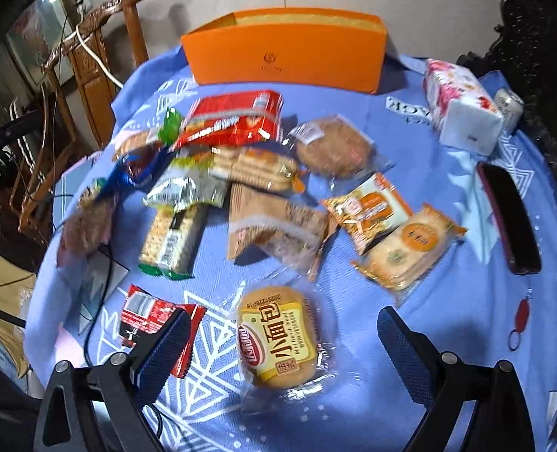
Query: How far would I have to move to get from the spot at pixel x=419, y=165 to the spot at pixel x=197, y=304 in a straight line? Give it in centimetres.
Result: 27.7 centimetres
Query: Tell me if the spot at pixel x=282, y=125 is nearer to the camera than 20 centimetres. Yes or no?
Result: no
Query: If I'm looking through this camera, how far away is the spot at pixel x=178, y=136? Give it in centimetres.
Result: 22.8 centimetres
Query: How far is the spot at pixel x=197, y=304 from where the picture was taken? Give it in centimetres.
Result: 18.4 centimetres
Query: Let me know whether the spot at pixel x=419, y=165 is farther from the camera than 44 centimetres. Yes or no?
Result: no
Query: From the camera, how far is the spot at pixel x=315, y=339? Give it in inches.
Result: 5.3 inches
